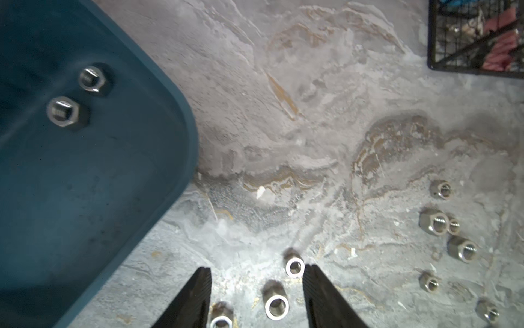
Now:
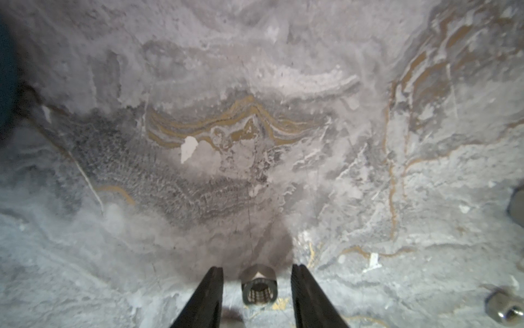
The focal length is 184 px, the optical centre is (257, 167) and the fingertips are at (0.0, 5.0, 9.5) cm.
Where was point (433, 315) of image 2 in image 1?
[390, 288]
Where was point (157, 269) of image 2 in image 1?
[240, 255]
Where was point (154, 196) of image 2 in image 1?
[242, 215]
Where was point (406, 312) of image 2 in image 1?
[374, 286]
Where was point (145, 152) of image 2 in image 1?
[240, 193]
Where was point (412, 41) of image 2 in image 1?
[358, 144]
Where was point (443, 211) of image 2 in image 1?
[386, 224]
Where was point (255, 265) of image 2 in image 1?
[291, 254]
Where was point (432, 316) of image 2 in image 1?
[390, 289]
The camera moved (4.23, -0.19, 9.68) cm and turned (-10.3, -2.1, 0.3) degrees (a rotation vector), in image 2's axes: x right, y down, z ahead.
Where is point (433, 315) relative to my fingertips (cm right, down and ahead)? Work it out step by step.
Same point in image 1: (390, 288)
Lens distortion: small
With the camera's turn undone = (390, 288) rotated by (10.3, 2.1, -0.3) degrees = (388, 247)
Disparity in y = 247 - 315 = -68 px
Pixels from centre = 247 - 167 = 80 px
Depth = (focal length * move down - pixels from centre * move ahead) / disparity = (184 * (-0.19) - 80 * 9.68) / (-68) = (-34.96 - 774.4) / (-68) = -809.36 / (-68) = 11.9 cm
Right of the camera ≈ 11.5 cm
Down from the camera ≈ 9.0 cm
Offset = (right, down, depth) - fingertips = (11.5, 9.0, 11.9) - (0.0, 5.0, 9.5) = (11.5, 4.0, 2.4) cm
Would closing now pinch that exact spot? no
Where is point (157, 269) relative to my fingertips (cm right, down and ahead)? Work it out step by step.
Same point in image 1: (240, 255)
Lens distortion: small
With the camera's turn undone = (240, 255) rotated by (10.3, 2.1, -0.3) degrees = (248, 217)
Disparity in x = 248 - 157 = 91 px
Pixels from centre = 248 - 257 = -9 px
Depth = (focal length * move right - pixels from centre * move ahead) / disparity = (184 * 4.23 - (-9) * 9.68) / 91 = (778.32 - (-87.12)) / 91 = 865.44 / 91 = 9.5 cm
Right of the camera ≈ -5.1 cm
Down from the camera ≈ 4.9 cm
Offset = (right, down, depth) - fingertips = (-5.1, 4.9, 9.5) - (0.0, 5.0, 9.5) = (-5.1, -0.1, 0.0) cm
Would closing now pinch that exact spot? no
